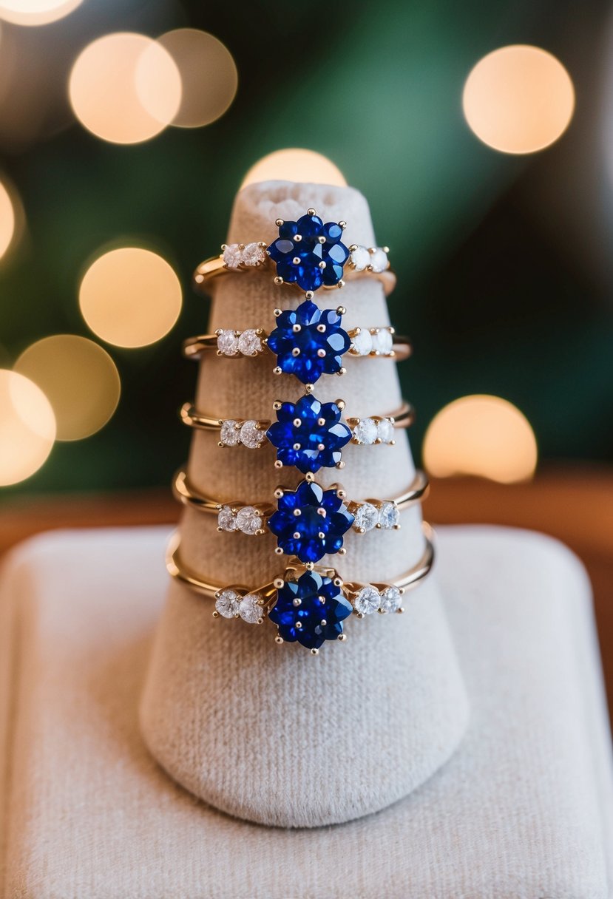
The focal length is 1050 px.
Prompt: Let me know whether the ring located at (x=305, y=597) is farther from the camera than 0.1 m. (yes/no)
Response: No

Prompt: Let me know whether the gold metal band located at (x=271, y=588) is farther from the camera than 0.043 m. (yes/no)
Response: Yes

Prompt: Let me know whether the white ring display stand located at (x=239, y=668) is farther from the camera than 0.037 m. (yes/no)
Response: Yes

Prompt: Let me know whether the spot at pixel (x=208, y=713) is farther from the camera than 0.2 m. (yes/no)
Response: No

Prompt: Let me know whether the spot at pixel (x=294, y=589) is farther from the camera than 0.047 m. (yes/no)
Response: Yes

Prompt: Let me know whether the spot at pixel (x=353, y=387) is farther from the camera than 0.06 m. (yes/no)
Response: Yes

